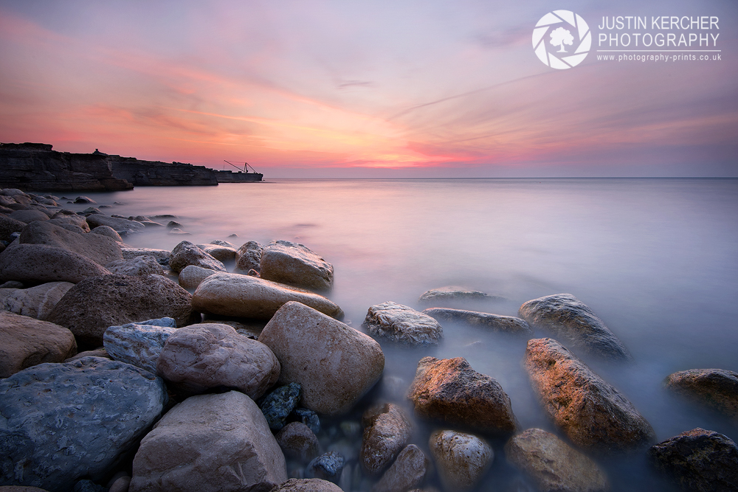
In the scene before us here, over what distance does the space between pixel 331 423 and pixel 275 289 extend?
1.26 m

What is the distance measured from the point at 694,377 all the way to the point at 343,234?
7632 millimetres

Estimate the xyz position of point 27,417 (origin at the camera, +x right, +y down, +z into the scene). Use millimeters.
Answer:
(-1523, 764, 1369)

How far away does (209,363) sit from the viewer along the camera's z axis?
5.65 ft

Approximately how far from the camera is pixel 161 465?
4.51 ft

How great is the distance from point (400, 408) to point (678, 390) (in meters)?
2.17

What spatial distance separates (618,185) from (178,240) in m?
51.6

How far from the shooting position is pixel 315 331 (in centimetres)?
226

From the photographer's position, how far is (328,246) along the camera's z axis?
24.9 ft

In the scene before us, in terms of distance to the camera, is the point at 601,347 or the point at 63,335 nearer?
the point at 63,335

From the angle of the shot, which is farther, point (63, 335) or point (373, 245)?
point (373, 245)

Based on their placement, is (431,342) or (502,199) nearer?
(431,342)

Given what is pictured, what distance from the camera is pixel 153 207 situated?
623 inches

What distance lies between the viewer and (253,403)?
1772 mm

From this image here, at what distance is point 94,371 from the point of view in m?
1.64

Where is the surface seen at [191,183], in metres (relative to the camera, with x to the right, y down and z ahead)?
(-22.16, -7.83, 38.31)

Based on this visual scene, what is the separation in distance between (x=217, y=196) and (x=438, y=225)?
61.4ft

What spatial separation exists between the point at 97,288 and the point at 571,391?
3533mm

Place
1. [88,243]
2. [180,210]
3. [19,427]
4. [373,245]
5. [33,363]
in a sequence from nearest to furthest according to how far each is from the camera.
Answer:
[19,427] → [33,363] → [88,243] → [373,245] → [180,210]

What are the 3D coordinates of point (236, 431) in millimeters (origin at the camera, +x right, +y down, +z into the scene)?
(-646, 904, 1497)

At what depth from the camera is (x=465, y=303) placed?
3977 millimetres

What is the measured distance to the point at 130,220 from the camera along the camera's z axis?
8234 millimetres

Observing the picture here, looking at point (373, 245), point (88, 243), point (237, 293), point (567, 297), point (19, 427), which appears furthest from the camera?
point (373, 245)
